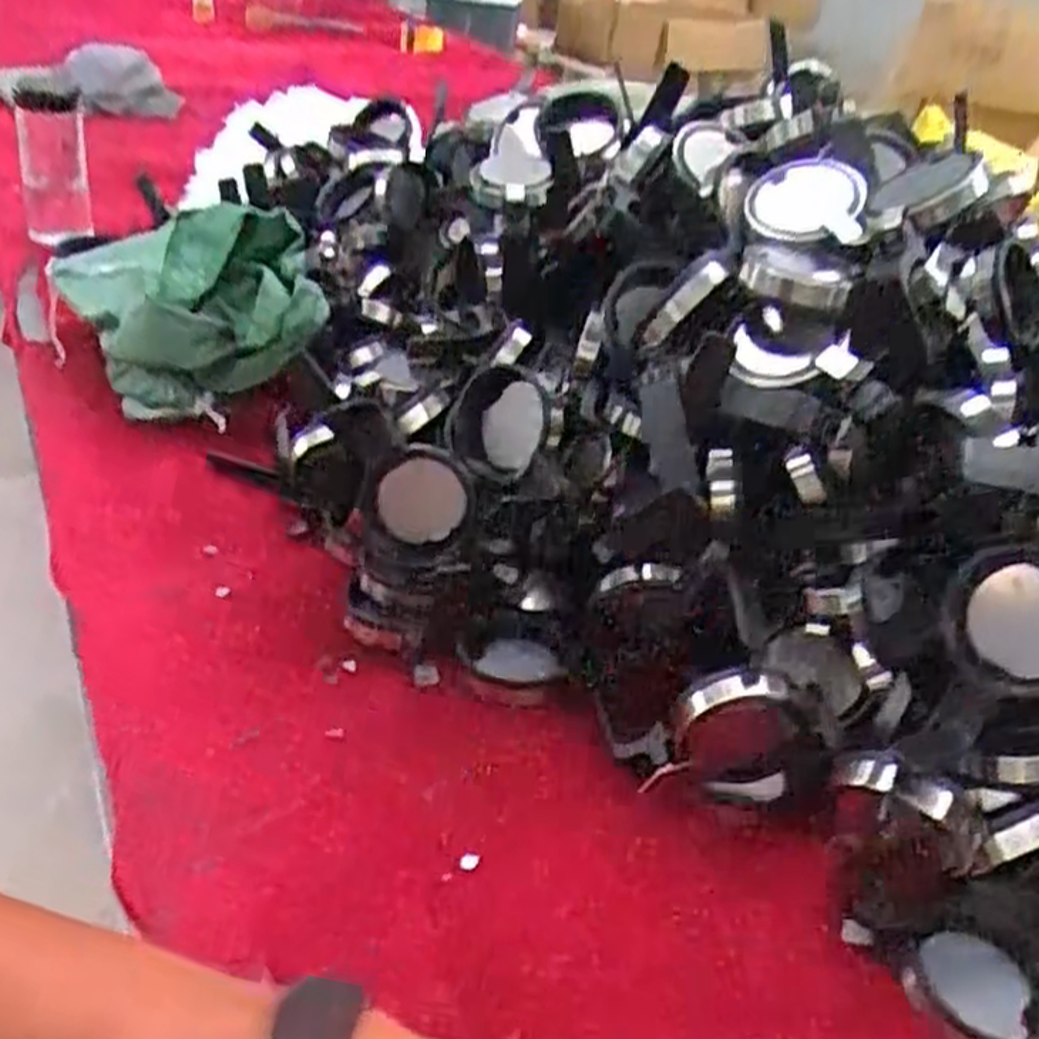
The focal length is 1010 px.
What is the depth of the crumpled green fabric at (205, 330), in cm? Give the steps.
Edge pixels: (68, 308), (300, 224)
True size ≈ 19.6 cm
Size in pixels = √((300 − 68)² + (308 − 224)²) = 247 px
Depth = focal length × true size ÷ size in pixels = 1010 × 19.6 ÷ 247 = 80.1 cm
